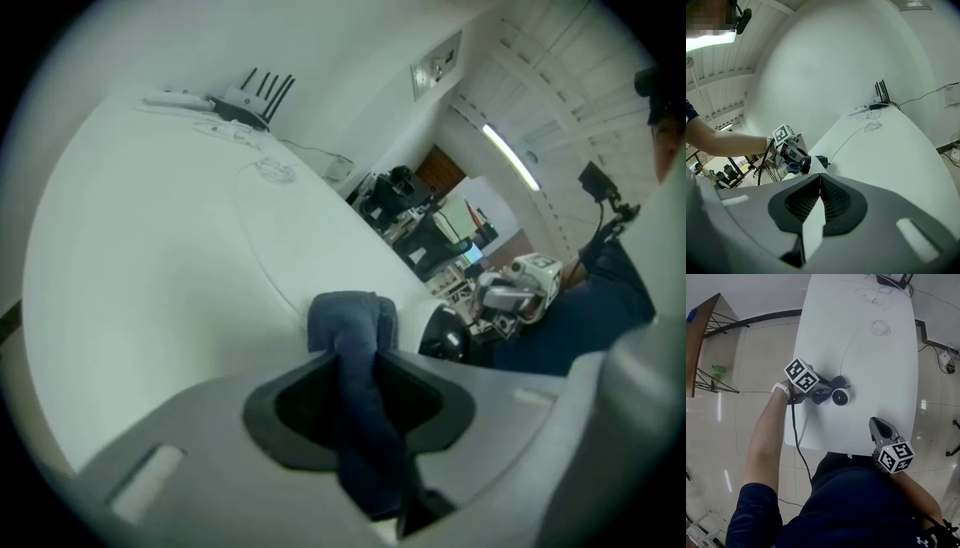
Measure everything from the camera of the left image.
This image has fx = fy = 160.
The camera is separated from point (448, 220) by 107.6 centimetres.
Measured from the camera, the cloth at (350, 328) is 10.6 centimetres away.
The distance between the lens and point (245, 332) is 11.1 centimetres.
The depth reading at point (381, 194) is 162.8 centimetres.
